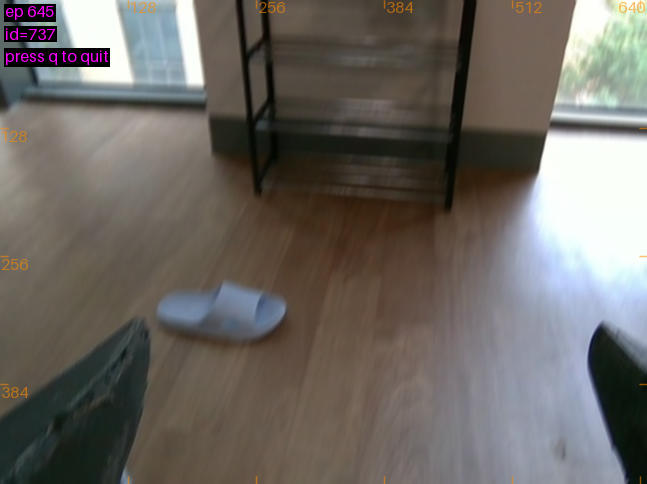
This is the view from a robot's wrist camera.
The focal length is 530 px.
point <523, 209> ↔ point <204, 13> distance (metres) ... 0.9
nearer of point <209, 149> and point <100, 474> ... point <100, 474>
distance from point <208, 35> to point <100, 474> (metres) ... 1.3
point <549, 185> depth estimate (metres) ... 1.3
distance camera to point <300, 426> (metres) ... 0.7
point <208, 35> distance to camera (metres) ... 1.3
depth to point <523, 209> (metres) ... 1.2
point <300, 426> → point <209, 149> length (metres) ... 0.9
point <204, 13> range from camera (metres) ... 1.3
